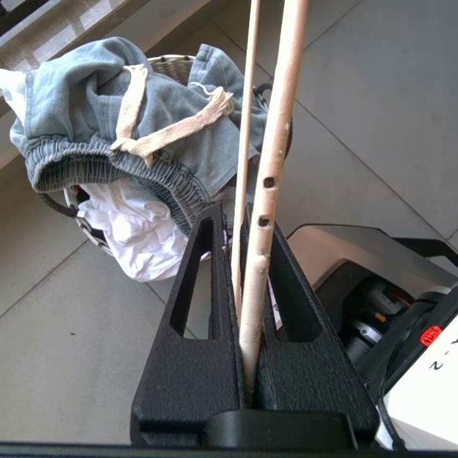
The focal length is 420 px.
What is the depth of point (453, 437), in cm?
26.3
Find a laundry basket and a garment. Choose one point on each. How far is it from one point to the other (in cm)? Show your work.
Laundry basket: pixel (172, 64), depth: about 73.1 cm
Garment: pixel (123, 210), depth: about 65.1 cm
Offset across the image: about 27.3 cm
Depth offset = 73.1 - 65.1 = 8.0 cm
Distance = sqrt(offset across the image^2 + depth offset^2) = sqrt(27.3^2 + 8.0^2) = 28.4 cm
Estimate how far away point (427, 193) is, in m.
1.040
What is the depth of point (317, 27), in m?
1.126
